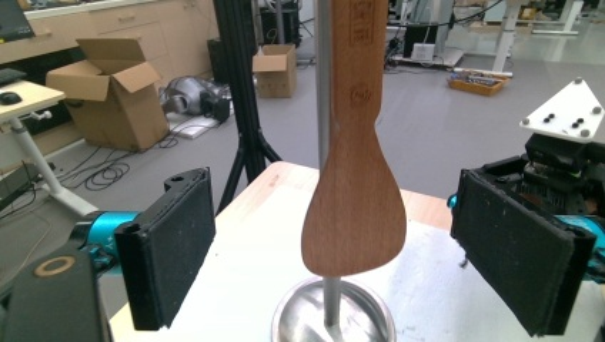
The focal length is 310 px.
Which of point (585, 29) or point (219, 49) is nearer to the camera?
point (219, 49)

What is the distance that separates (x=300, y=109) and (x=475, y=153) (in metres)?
1.31

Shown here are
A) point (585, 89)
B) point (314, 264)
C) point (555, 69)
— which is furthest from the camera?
point (555, 69)

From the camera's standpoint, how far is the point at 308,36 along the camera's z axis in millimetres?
4587

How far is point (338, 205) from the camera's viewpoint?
196 millimetres

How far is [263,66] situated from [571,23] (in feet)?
11.78

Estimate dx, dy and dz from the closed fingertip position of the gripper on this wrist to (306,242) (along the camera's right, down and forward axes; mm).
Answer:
(-7, 42, 97)

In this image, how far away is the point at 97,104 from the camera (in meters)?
1.92

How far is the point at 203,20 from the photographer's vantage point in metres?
3.01

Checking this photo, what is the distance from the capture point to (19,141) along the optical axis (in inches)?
56.49

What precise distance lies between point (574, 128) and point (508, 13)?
325.6 cm

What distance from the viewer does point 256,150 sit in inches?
58.17

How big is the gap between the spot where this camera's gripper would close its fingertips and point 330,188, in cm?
7.5

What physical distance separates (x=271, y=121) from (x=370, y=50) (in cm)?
223.1

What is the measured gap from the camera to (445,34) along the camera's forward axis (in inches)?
126.41

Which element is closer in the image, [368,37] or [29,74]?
[368,37]

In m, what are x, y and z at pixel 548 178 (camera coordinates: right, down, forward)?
(0.230, 0.007, 0.287)

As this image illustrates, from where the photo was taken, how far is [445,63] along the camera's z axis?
3.06 meters

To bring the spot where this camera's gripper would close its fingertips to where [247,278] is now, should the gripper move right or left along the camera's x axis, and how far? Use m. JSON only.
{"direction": "left", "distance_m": 0.089}

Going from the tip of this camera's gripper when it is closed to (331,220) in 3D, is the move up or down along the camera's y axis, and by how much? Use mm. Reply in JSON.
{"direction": "down", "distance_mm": 24}

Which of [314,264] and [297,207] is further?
[297,207]

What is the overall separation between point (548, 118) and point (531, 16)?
4621 mm

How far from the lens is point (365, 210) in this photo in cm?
19.9

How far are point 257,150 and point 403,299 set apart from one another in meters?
1.16

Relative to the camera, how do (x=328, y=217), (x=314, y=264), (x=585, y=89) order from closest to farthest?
(x=328, y=217) → (x=314, y=264) → (x=585, y=89)

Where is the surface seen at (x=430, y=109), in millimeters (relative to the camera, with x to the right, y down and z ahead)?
(965, -470, 2339)

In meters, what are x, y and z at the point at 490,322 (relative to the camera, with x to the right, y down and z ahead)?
(0.226, 0.184, 0.371)
